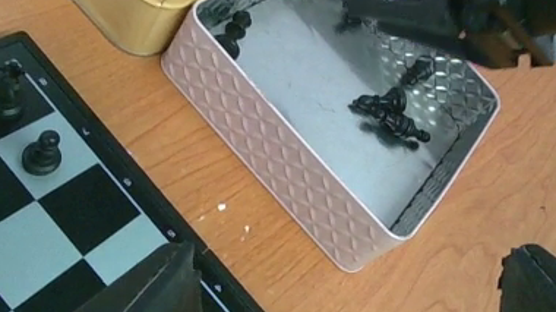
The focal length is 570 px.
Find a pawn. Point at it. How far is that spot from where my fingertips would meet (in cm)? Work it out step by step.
Where the fingertips would meet: pixel (351, 282), depth ≈ 9.5 cm
Pawn: pixel (41, 156), depth ≈ 24.3 cm
Ahead = object depth − fingertip depth = 24.3 − 9.5 = 14.8 cm
Right of the fingertips ≈ -13.0 cm
Down from the fingertips ≈ 0.0 cm
Straight-line distance = √(ahead² + right² + down²) = √(14.8² + (-13.0)² + 0.0²) = 19.7 cm
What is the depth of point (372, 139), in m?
0.391
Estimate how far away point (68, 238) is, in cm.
23.9
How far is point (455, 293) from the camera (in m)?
0.358
